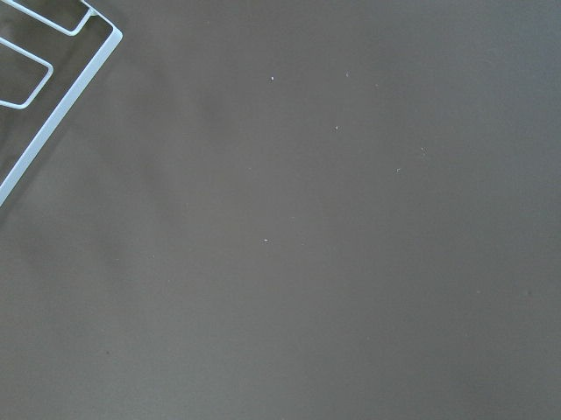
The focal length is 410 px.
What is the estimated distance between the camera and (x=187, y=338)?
34.3cm

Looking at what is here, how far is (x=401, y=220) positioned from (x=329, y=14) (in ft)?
0.582

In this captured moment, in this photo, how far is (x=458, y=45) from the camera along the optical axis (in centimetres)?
32.7

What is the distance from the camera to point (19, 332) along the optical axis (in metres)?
0.350

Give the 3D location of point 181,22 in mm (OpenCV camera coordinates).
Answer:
(-82, -157, 336)

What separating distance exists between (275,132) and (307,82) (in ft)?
0.157

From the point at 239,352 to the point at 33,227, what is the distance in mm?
205

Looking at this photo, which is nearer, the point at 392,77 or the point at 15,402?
the point at 392,77

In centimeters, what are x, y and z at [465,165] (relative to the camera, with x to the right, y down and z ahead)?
(14.8, -3.8, 32.9)

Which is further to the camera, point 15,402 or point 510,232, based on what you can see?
point 15,402

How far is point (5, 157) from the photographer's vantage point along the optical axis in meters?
0.347

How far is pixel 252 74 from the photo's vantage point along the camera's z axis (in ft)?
1.099

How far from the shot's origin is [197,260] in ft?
1.119

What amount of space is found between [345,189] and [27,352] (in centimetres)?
30.6

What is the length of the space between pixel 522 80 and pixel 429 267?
16.7 cm

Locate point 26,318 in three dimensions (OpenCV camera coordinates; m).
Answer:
(-0.219, 0.091, 0.350)

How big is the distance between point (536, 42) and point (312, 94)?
7.18 inches

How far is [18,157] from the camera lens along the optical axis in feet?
1.136

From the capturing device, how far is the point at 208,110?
33.7 centimetres

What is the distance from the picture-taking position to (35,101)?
1.129ft
